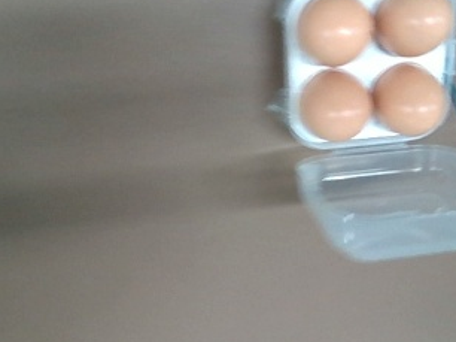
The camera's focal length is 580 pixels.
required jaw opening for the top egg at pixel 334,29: 1.6 inches
